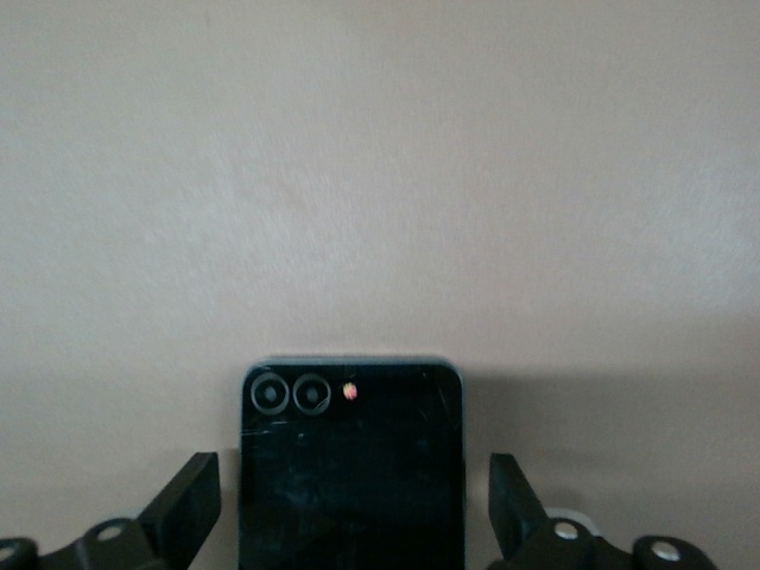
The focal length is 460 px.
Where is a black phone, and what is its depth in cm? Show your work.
Location: (352, 456)
Edge pixels: (241, 464), (463, 464)
Size in the image = 463 − 241 = 222 px
Actual size ≈ 7.3 cm
Distance = focal length × actual size / size in the image = 460 × 7.3 / 222 = 15.1 cm
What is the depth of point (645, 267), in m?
0.165
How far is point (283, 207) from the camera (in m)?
0.166
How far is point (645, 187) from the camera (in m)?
0.166
